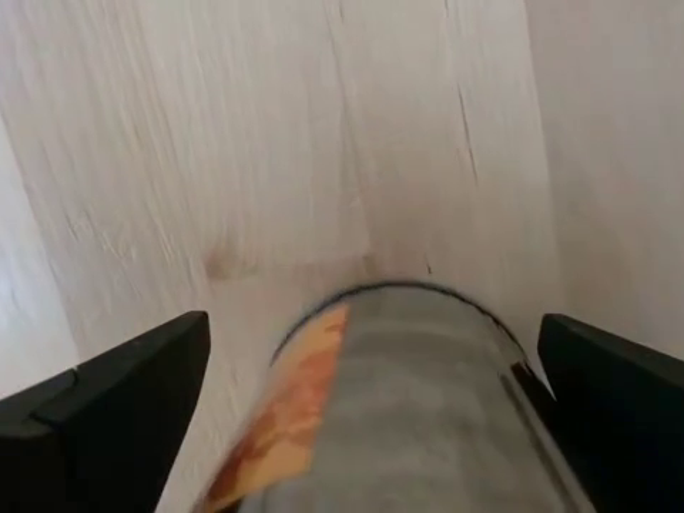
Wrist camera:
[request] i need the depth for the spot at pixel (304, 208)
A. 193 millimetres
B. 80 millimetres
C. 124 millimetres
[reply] C
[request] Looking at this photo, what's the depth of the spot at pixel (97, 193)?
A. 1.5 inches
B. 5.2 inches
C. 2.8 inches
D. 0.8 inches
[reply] B
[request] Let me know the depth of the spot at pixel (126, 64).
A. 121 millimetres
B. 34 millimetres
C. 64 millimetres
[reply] A
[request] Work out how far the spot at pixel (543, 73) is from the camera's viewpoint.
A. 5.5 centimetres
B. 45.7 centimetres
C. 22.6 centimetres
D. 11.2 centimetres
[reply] D
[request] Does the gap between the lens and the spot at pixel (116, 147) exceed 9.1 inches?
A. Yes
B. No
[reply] B
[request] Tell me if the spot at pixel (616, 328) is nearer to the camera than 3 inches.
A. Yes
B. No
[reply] B
